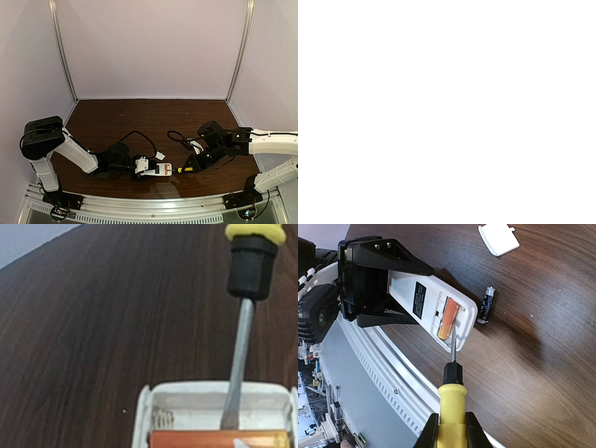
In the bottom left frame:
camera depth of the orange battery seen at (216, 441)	0.100m
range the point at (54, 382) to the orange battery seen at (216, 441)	0.206m
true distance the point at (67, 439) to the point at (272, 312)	0.158m
